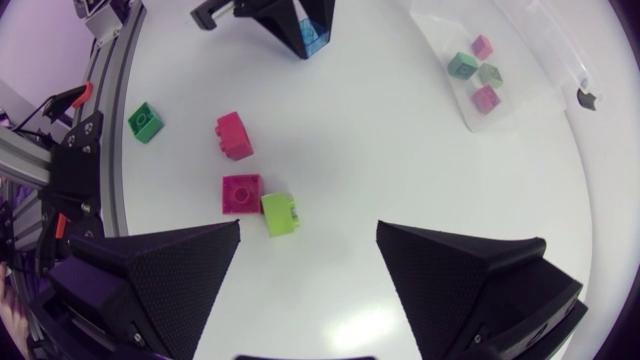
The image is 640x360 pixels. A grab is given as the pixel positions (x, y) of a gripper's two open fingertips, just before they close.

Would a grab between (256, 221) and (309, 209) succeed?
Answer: Yes

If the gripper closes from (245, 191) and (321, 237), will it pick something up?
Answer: Yes

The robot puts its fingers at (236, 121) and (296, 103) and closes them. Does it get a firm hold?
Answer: No

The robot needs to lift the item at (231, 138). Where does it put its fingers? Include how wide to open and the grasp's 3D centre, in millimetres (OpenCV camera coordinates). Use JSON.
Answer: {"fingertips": [[213, 151], [258, 132]], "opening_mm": 47, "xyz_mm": [-70, -25, 202]}

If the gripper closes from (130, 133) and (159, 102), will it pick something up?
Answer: Yes

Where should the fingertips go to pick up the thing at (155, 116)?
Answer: [[124, 127], [179, 121]]

